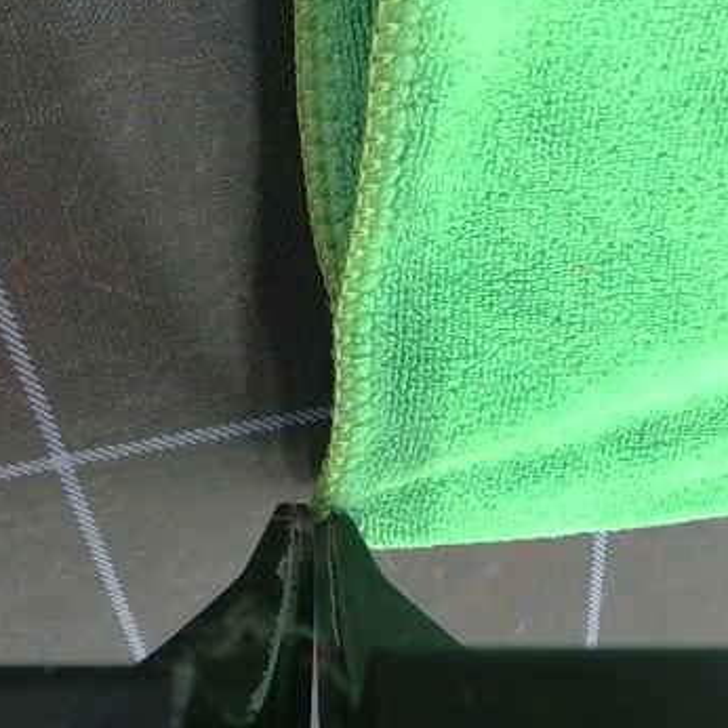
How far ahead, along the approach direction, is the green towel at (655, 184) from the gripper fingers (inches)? 1.1
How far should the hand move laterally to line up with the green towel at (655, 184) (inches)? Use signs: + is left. -2.1
